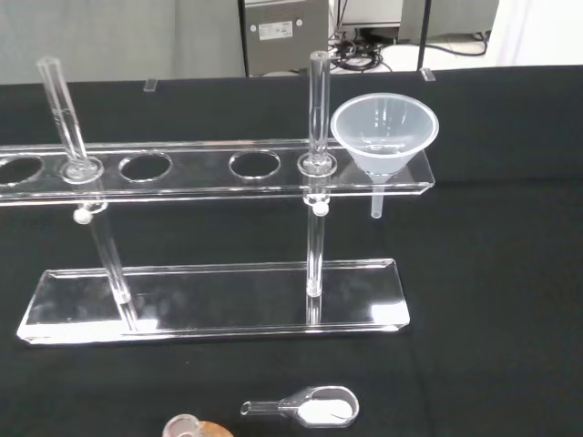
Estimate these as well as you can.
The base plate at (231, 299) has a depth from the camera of 612 mm.
